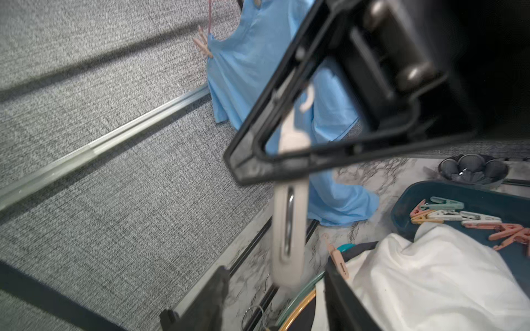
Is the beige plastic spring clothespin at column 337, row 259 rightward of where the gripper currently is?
yes
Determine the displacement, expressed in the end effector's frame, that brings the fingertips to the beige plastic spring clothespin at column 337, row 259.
right 11.2cm, down 17.9cm and forward 15.1cm
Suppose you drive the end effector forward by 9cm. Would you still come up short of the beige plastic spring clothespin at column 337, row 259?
yes
